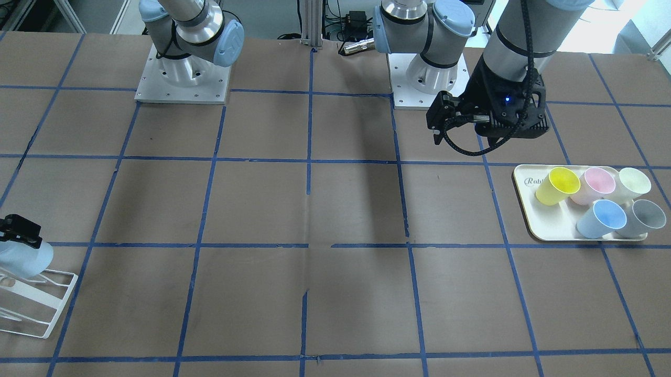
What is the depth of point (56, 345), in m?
0.724
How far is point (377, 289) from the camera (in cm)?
80.8
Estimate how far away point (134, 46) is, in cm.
115.7
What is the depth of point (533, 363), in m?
0.747
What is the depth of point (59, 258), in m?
0.810
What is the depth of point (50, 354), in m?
0.716
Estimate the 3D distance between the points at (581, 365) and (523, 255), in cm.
24.3
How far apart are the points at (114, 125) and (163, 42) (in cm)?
26.6
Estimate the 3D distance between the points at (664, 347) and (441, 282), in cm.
47.8
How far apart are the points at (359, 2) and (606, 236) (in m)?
2.086
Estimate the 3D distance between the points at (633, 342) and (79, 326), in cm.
115.5
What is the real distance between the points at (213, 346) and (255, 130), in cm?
55.7
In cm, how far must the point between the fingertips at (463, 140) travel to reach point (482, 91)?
14.3
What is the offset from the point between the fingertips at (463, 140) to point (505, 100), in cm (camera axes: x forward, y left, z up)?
-14.3, -0.4, 3.1
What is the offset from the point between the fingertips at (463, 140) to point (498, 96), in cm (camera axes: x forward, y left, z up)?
-14.8, 0.7, 3.5
